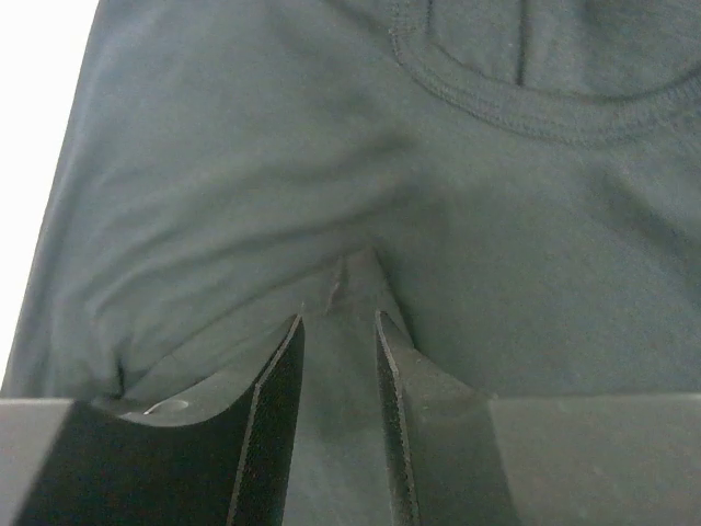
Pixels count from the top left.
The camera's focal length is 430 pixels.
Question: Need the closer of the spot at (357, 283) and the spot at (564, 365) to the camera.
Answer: The spot at (564, 365).

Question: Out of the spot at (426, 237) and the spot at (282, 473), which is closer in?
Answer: The spot at (282, 473).

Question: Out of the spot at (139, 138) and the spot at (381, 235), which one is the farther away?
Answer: The spot at (139, 138).

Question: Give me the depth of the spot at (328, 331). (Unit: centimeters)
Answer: 19.3 centimetres.

